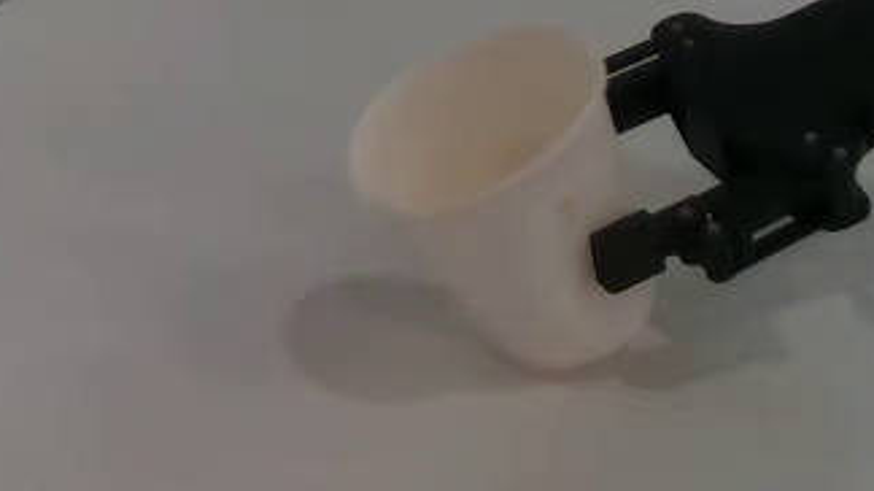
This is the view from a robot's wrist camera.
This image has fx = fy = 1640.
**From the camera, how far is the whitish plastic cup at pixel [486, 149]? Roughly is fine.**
~48 centimetres.

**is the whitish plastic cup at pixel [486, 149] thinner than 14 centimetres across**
Yes.

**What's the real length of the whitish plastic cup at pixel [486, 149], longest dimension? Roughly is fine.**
~9 centimetres.

